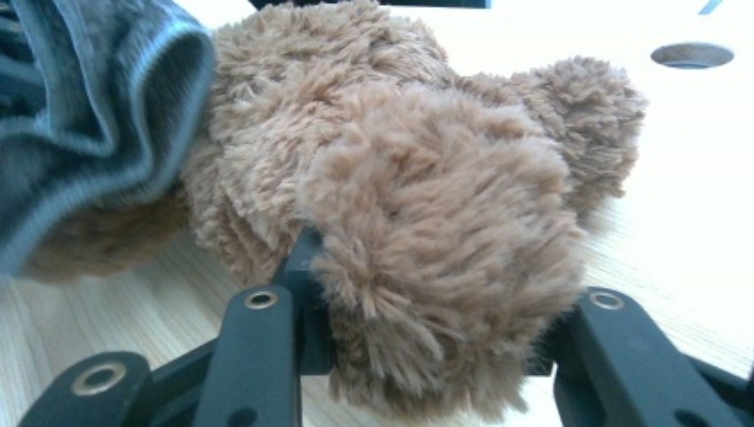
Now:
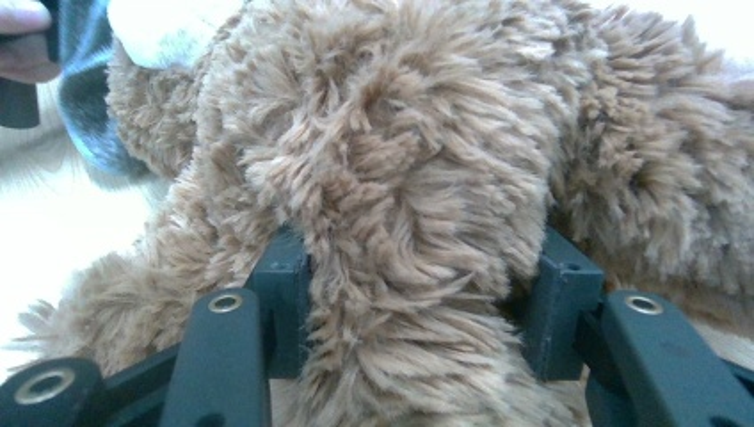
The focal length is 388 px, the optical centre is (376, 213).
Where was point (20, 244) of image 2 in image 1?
out of view
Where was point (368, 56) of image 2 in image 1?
[213, 118]
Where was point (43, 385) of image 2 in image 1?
on the gripper
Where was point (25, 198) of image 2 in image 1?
out of view
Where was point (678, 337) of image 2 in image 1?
on the gripper
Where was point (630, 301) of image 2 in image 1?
on the gripper
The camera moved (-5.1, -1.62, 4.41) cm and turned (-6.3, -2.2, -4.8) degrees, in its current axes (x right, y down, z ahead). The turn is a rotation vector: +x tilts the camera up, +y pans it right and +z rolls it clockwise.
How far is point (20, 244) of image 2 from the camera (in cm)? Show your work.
Match in image 1: out of view, so can't triangulate
Estimated depth ≈ 21.8 cm
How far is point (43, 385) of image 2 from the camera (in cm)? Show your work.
Match in image 1: it moves with the camera, so can't triangulate
Estimated depth ≈ 5.3 cm
